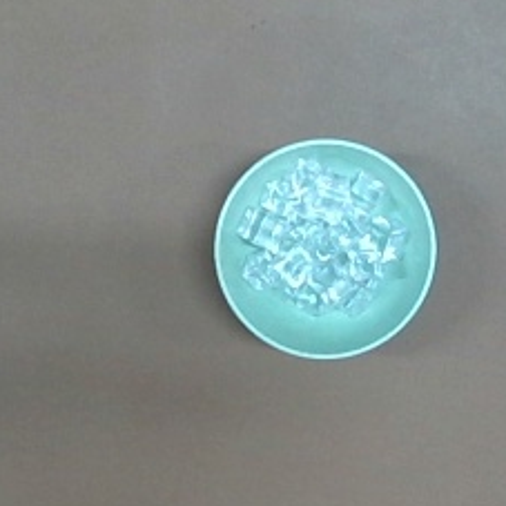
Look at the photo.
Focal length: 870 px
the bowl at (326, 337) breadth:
14 centimetres.
